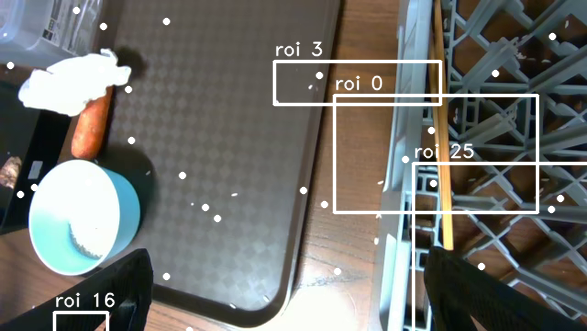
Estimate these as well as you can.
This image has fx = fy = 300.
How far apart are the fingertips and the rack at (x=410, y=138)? 0.138 m
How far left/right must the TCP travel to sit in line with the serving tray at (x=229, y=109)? 0.070 m to the left
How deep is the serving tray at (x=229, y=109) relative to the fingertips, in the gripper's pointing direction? 0.258 m
